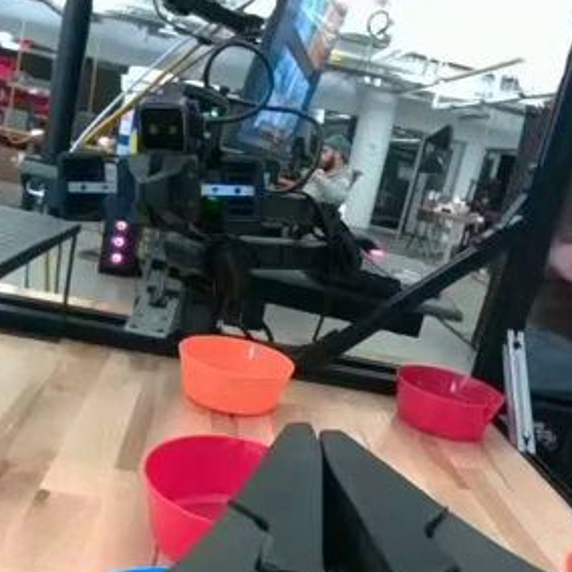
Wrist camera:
Prompt: the orange bowl at pixel (234, 373) how wide
Response: It's about 10.2 centimeters across.

Prompt: Work out how far the red bowl at pixel (450, 405) is from the camera's viewpoint.
Response: Its depth is about 65.6 centimeters.

Prompt: What is the depth value of the orange bowl at pixel (234, 373)?
Response: Close to 59.4 centimeters.

